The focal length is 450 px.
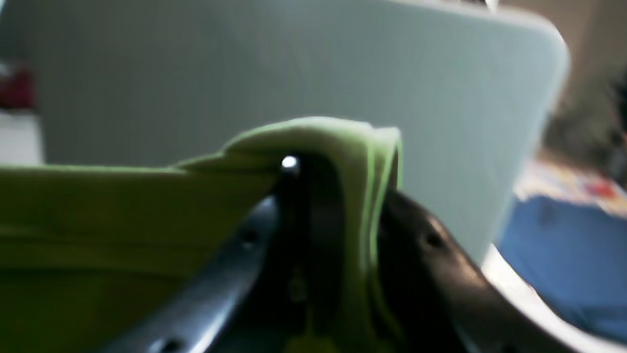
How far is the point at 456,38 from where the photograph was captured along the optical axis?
0.634m

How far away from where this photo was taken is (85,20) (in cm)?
64.4

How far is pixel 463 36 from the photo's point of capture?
632 millimetres

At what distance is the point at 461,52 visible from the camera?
64.2 cm

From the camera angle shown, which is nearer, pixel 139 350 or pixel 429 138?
pixel 139 350

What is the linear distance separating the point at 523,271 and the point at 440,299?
0.799 meters

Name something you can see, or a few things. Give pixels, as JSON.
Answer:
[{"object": "shirt", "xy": [19, 253]}]

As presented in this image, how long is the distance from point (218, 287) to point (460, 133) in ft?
2.225

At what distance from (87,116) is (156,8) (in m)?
0.202

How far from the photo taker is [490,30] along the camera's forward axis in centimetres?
62.7

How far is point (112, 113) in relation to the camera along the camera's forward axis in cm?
70.2

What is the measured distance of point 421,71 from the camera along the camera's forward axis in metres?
0.656

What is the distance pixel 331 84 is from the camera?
0.670 meters

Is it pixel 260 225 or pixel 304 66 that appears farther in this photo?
pixel 304 66

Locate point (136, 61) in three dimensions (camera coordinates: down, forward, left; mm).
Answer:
(-165, 665, 254)

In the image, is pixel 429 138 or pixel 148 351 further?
pixel 429 138

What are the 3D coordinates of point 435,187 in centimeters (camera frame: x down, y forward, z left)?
(1.8, 74.0, -20.5)

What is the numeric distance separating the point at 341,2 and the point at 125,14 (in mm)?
298
